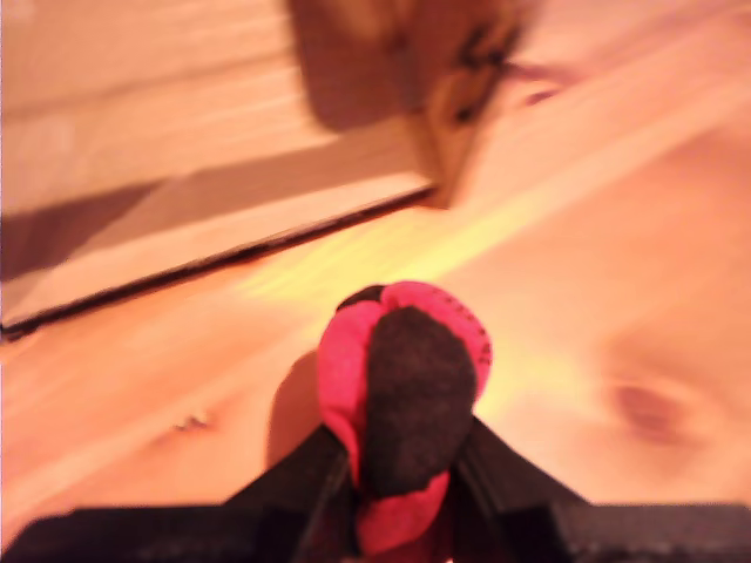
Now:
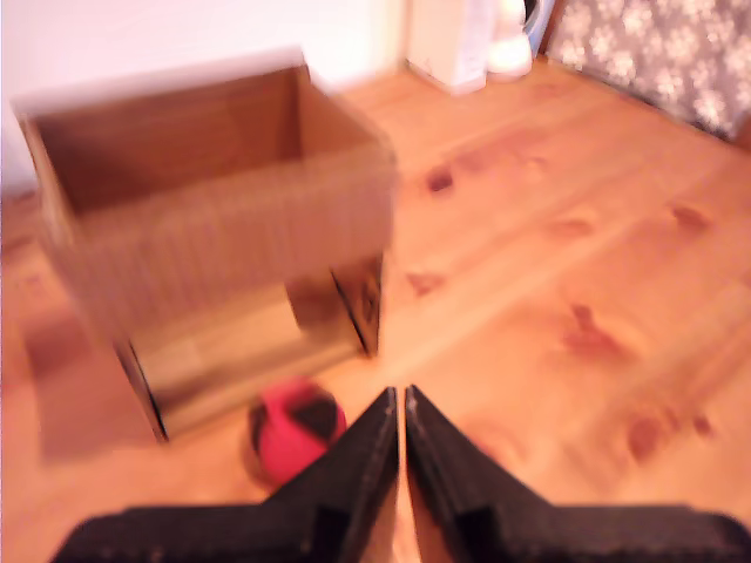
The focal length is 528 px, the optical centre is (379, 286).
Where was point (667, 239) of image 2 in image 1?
out of view
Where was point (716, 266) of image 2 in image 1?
out of view
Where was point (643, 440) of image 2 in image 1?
out of view
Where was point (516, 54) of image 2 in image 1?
out of view
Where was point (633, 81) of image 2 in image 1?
out of view
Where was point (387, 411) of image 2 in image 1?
on the gripper
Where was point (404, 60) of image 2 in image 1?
out of view
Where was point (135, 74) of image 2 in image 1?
out of view
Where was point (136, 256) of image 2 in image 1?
out of view
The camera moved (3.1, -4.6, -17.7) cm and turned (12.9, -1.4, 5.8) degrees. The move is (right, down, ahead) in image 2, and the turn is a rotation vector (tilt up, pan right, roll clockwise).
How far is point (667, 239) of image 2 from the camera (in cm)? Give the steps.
In image 1: out of view, so can't triangulate
Depth by eye ≈ 47.6 cm
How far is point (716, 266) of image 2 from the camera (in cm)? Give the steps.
In image 1: out of view, so can't triangulate
Depth by eye ≈ 45.4 cm
